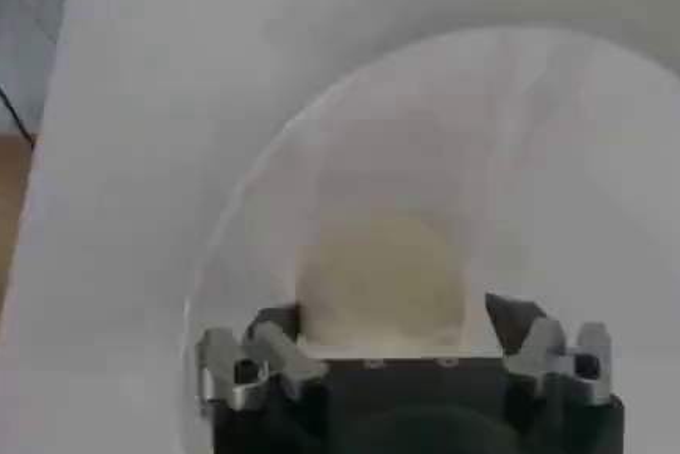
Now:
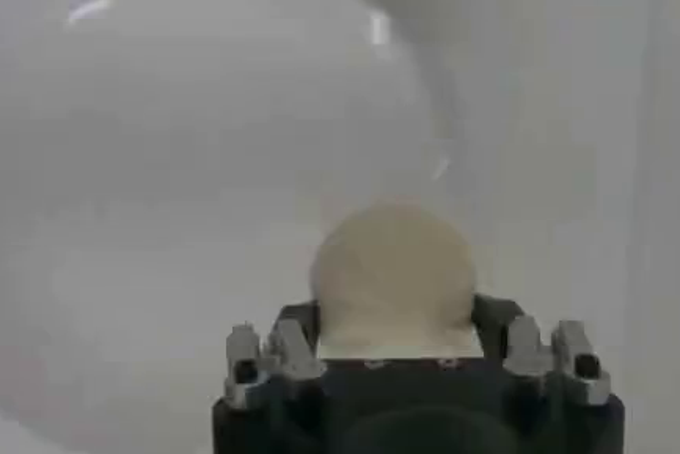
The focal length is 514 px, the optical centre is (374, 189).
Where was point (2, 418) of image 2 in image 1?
out of view
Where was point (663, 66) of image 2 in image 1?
out of view
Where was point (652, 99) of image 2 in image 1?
out of view
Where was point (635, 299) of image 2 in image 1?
out of view
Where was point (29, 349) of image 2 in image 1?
out of view
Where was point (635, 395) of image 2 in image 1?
out of view
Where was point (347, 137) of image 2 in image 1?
out of view
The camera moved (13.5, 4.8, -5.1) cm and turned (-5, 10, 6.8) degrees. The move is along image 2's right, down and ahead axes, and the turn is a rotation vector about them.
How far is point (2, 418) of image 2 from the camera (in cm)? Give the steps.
In image 1: out of view, so can't triangulate
Depth: about 28.6 cm
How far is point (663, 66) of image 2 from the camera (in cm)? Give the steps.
In image 1: out of view, so can't triangulate
Depth: about 44.2 cm
